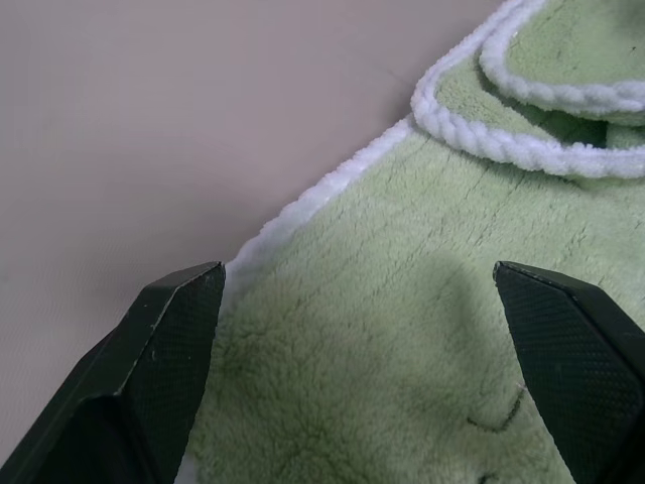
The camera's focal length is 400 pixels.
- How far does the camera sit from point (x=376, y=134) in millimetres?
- approx. 153 mm
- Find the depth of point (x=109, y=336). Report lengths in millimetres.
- approx. 66 mm
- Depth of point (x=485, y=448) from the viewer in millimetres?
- approx. 93 mm
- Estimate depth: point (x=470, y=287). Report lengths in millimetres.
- approx. 112 mm
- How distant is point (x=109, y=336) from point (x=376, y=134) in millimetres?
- approx. 119 mm
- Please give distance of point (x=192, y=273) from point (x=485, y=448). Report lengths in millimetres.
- approx. 79 mm
